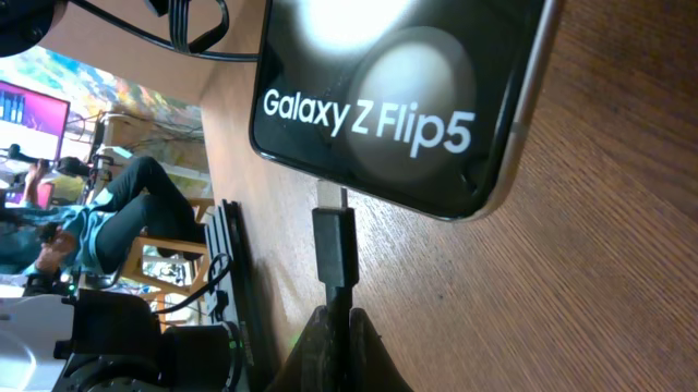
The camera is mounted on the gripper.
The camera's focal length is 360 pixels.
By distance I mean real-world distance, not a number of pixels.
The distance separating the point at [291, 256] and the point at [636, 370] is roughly 0.266 m.
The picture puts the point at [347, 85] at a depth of 0.077 m.
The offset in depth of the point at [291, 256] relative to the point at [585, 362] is 0.190 m.
